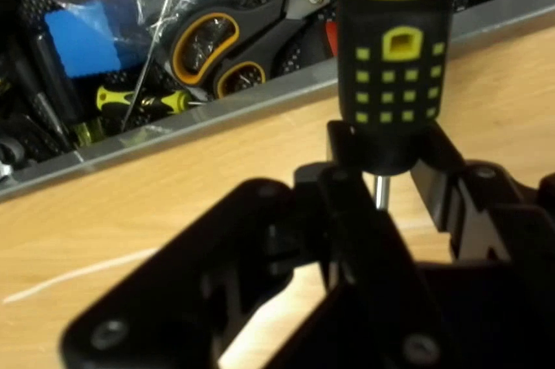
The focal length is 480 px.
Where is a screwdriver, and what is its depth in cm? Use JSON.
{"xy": [392, 6], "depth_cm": 12.5}
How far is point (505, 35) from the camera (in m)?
0.189
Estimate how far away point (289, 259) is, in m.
0.119
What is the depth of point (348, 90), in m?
0.140
